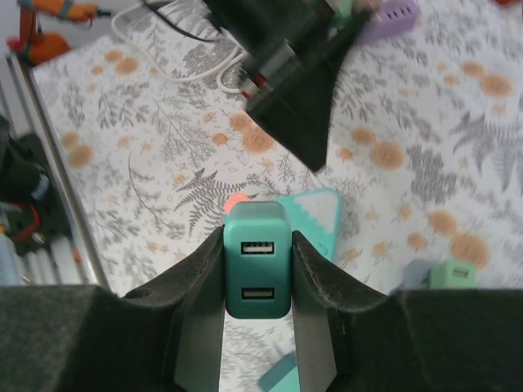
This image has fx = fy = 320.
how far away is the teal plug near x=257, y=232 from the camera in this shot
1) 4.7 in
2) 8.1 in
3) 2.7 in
1) 4.7 in
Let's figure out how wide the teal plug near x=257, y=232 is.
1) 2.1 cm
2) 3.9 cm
1) 2.1 cm
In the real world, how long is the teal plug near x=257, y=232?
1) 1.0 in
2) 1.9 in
2) 1.9 in
